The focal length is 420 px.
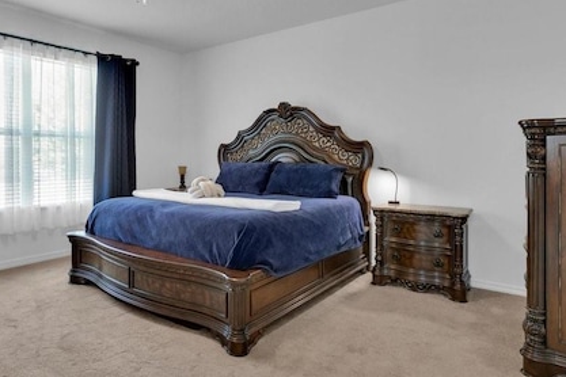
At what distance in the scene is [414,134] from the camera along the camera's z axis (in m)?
4.18

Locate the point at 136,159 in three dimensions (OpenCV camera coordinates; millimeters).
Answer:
(-1870, -370, 5188)

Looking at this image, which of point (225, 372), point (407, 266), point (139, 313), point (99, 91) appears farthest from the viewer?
point (99, 91)

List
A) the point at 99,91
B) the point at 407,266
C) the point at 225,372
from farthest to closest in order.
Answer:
the point at 99,91 > the point at 407,266 > the point at 225,372

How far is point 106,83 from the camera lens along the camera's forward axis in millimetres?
4632

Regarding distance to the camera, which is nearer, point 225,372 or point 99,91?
point 225,372

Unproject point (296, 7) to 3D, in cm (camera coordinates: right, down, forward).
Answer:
(13, -180, 415)

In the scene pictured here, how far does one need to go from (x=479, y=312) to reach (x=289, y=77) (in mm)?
2962

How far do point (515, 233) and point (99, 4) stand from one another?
13.8 feet

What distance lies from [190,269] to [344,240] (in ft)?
4.86

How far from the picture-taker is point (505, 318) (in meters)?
3.23

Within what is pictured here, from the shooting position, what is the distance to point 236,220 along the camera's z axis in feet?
8.89

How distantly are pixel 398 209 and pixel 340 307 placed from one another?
1.01m

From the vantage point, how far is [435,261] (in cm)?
368

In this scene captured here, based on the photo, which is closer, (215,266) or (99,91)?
(215,266)

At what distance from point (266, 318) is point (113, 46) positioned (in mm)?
3787

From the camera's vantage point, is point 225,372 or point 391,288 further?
point 391,288

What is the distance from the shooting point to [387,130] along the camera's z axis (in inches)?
171

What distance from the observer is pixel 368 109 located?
443 centimetres

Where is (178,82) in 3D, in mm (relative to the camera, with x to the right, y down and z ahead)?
(-1486, -1511, 5778)

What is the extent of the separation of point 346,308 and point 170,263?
53.6 inches

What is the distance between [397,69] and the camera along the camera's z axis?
4223 millimetres

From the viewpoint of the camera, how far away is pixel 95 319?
9.28 feet
